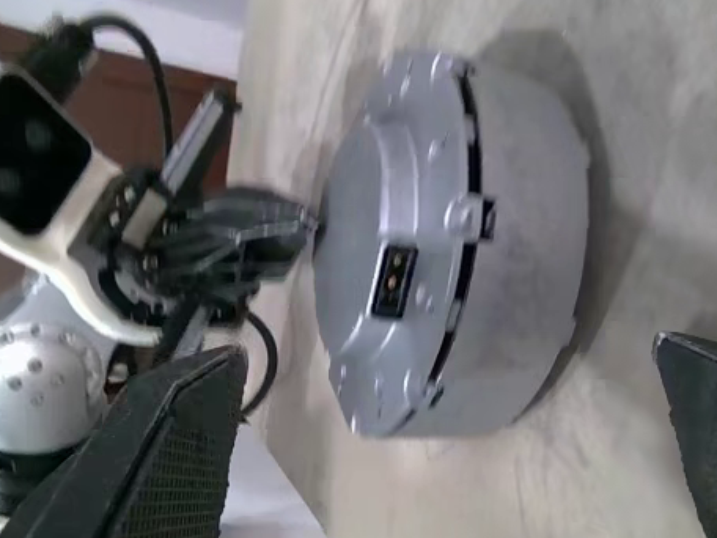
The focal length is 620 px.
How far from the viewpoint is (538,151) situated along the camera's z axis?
0.122 meters

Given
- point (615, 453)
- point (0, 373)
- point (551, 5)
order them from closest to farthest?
point (615, 453), point (551, 5), point (0, 373)

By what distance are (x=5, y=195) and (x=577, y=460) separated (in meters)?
0.187

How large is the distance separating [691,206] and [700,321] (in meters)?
0.019

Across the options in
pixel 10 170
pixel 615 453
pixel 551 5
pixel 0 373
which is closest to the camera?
pixel 615 453

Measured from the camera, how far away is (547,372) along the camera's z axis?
0.131 meters

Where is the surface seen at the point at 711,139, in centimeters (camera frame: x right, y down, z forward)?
(5.8, -2.1, 9.9)

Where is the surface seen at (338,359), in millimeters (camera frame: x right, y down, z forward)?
(-5, 24, 163)

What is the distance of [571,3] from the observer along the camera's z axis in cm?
13.9

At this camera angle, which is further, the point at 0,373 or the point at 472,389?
the point at 0,373

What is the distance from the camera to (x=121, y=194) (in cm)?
22.9

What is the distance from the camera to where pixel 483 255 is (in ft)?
0.379

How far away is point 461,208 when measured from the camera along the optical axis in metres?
0.115

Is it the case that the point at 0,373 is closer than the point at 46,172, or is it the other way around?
the point at 46,172

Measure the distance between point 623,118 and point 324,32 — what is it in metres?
0.262

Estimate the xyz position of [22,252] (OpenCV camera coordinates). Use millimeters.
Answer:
(-113, -5, 216)

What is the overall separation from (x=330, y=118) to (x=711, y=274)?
0.810ft

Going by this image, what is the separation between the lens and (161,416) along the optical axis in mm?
72

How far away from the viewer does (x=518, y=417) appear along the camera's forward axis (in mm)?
143

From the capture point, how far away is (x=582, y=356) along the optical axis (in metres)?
0.124

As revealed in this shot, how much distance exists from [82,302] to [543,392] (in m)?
0.174

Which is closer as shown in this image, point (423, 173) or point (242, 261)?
point (423, 173)

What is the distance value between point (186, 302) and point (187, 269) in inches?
0.71
